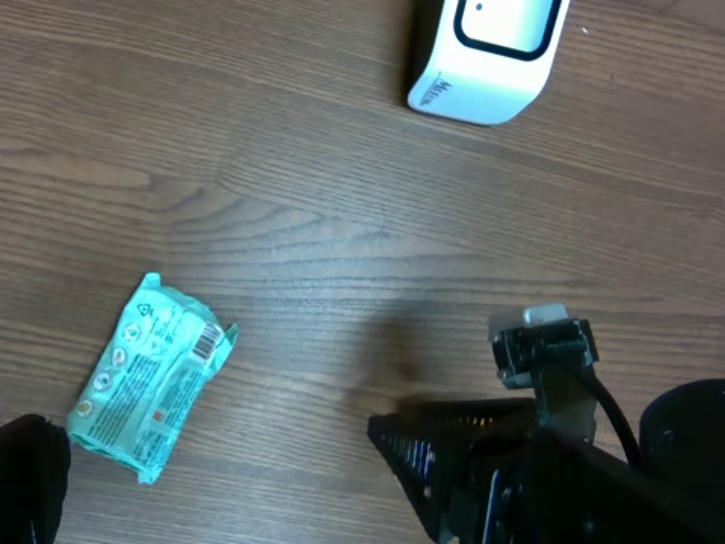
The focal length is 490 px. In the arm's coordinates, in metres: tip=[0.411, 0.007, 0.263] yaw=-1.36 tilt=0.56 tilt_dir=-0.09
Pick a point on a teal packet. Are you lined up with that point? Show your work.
Teal packet: pixel (171, 345)
Going straight down, the gripper lands at: (223, 348)
Error right in the image ≈ -0.035 m
Error up in the image ≈ 0.001 m
Image right, in the arm's axes = (cos(yaw), sin(yaw)) = (cos(-1.36), sin(-1.36)) = (0.209, -0.978)
Image up, in the arm's axes = (-sin(yaw), cos(yaw)) = (0.978, 0.209)
Move = error right × image right + error up × image up = -0.035 × (0.209, -0.978) + 0.001 × (0.978, 0.209) = (-0.006, 0.034) m
Target = tip + move = (0.411, 0.007) + (-0.006, 0.034) = (0.405, 0.041) m
Length of the move = √((-0.006)² + 0.034²) = 0.035 m
Lined up (within 0.02 m)? 0.035 ≥ 0.02, so no
